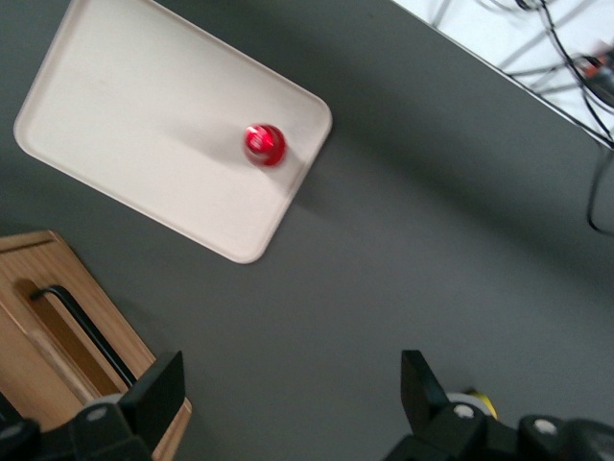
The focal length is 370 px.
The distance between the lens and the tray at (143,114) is fifty-two centimetres.
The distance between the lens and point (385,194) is fifty-six centimetres.
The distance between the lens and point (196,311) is fifty-six centimetres.
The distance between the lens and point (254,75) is fifty-three centimetres.
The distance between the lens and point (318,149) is fifty-four centimetres.
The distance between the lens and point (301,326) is fifty-eight centimetres.
